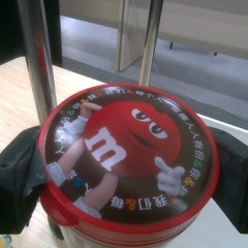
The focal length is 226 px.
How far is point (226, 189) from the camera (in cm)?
8.0
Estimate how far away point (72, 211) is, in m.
0.066
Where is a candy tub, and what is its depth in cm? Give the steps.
Pixel: (129, 159)
Edges: (44, 164), (218, 164)
Span in pixels = 218 - 44 = 174 px
Physical span ≈ 6.0 cm
Depth = focal length × physical span / span in pixels = 226 × 6.0 / 174 = 7.8 cm
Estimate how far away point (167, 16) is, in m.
1.495
